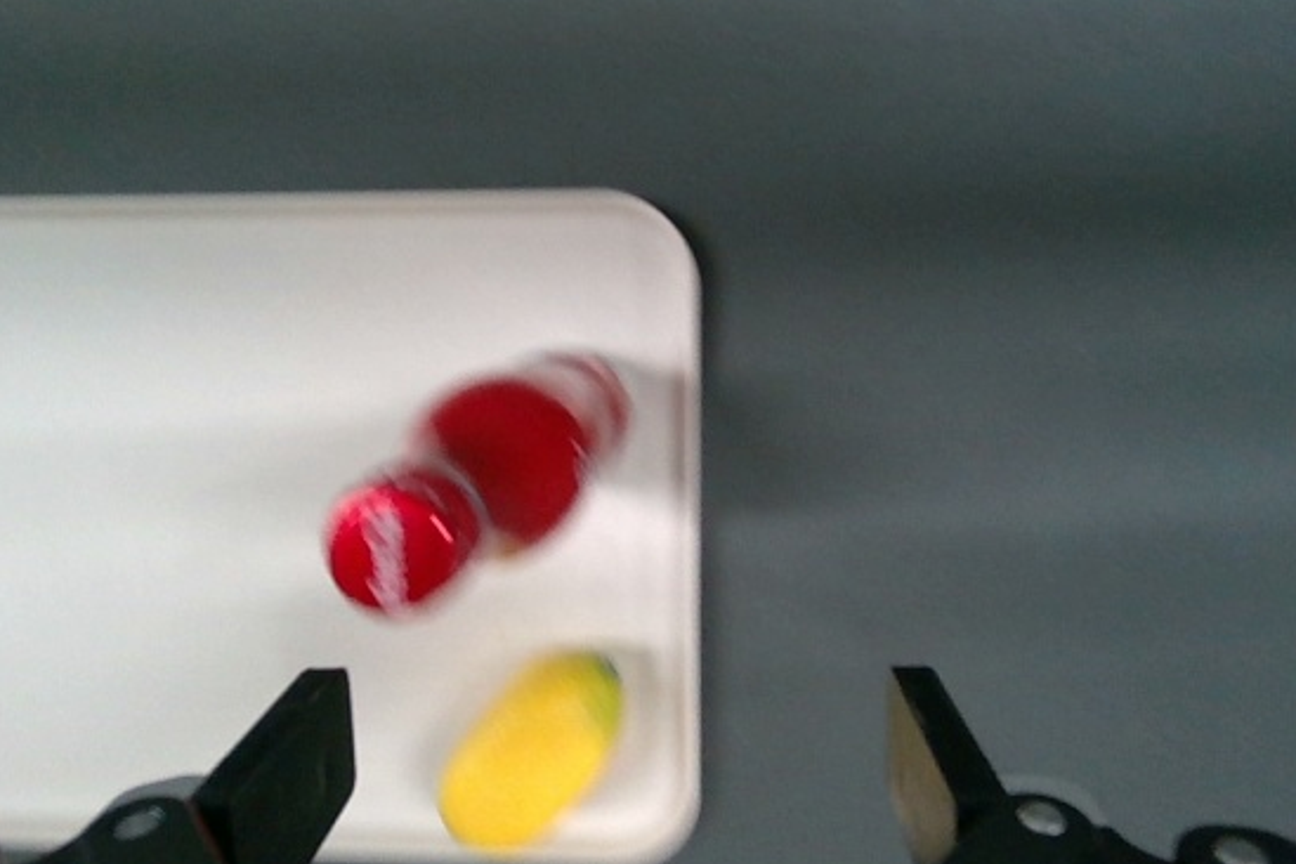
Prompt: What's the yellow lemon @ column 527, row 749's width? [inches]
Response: 1.8 inches

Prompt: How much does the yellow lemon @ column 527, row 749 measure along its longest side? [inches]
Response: 3.2 inches

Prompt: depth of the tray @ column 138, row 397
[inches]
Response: 14.3 inches

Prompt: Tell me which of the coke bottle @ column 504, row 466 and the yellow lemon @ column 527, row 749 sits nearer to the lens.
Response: the coke bottle

